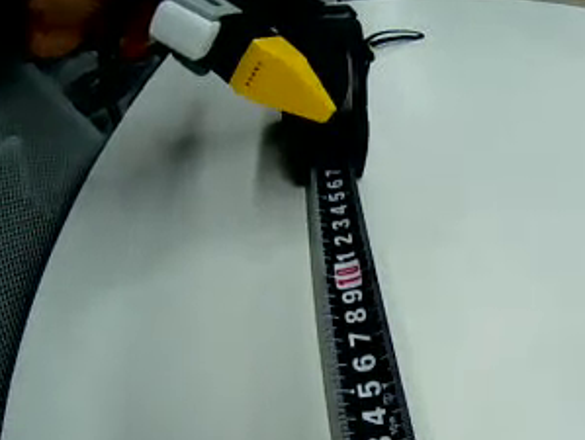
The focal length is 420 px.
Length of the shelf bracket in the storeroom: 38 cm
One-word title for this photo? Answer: Measuring
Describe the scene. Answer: A black tape measure lies on a smooth white table, with its numbered blade pulled out toward the bottom of the picture. A yellow pointed piece reaches in near the top, beside the black body of the tape. Dark mesh, like that of a chair, is visible at the left beyond the table's curved edge.
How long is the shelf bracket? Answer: The shelf bracket is 38 cm long.
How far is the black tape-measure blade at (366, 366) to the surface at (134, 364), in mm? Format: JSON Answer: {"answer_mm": 107}
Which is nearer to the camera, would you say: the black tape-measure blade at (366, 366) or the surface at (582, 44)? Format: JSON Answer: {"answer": "black tape-measure blade at (366, 366)"}
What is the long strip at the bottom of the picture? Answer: A tape measure blade
